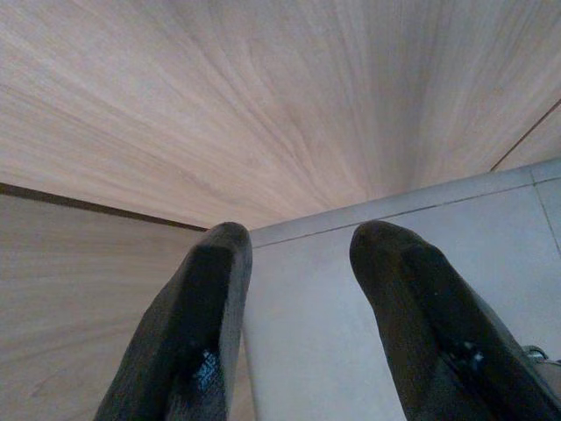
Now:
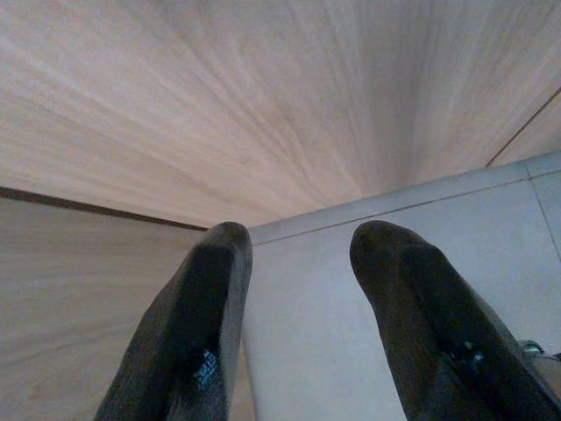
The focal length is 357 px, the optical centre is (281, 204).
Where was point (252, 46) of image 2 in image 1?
[260, 48]
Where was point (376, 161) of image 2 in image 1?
[380, 164]
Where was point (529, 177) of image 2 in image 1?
[534, 183]
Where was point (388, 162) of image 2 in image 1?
[392, 166]
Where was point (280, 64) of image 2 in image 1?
[288, 66]
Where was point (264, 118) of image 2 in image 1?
[270, 120]
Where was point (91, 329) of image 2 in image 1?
[94, 328]
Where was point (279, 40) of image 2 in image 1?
[288, 42]
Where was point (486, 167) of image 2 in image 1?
[490, 173]
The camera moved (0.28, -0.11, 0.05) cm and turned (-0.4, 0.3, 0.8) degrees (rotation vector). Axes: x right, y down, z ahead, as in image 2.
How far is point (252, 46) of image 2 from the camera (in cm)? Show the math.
In image 1: (260, 48)
Lens distortion: small
Corrected for the turn = (260, 48) rotated by (0.4, -0.3, -0.8) degrees = (256, 45)
Parallax in x = 256 − 252 = 4 px, too small to triangulate
Estimated depth ≈ 20.0 cm
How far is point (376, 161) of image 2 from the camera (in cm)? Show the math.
In image 1: (380, 164)
Lens distortion: small
Corrected for the turn = (380, 164) rotated by (0.4, -0.3, -0.8) degrees = (377, 160)
Parallax in x = 377 − 376 = 1 px, too small to triangulate
Estimated depth ≈ 48.3 cm
